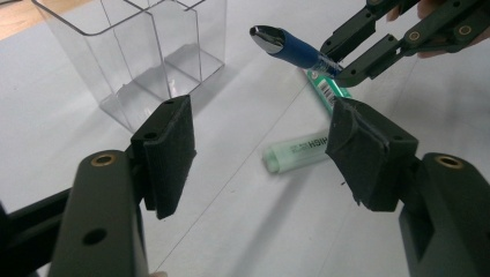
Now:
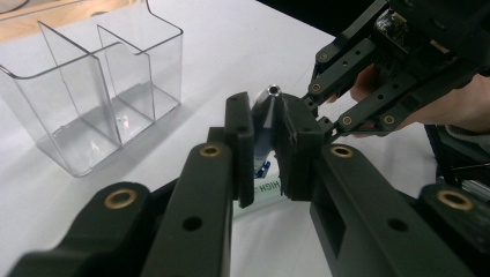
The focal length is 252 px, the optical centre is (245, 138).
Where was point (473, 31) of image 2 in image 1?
out of view
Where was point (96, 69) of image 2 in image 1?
[150, 26]
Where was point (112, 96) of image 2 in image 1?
[164, 56]
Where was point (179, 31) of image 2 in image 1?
out of view
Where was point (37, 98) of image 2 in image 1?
[103, 56]
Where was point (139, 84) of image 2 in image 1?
[185, 46]
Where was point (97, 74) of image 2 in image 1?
[151, 32]
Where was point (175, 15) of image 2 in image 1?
out of view
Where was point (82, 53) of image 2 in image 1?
[136, 10]
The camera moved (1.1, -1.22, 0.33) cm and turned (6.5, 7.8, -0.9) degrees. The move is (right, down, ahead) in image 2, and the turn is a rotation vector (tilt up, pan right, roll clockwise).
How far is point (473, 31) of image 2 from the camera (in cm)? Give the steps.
Same point in image 1: out of view, so can't triangulate
Depth by eye ~ 13.2 cm
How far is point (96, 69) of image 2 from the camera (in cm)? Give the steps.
Same point in image 1: (150, 26)
Lens distortion: small
Without the rotation = (150, 26) rotated by (-6.5, -7.8, 0.9) degrees = (115, 51)
Disparity in x = 115 - 96 = 19 px
Pixels from centre = 115 - 245 = -130 px
Depth = (focal length * move right - pixels from centre * move ahead) / disparity = (252 * 1.1 - (-130) * 0.33) / 19 = (277.2 - (-42.9)) / 19 = 320.1 / 19 = 16.8 cm
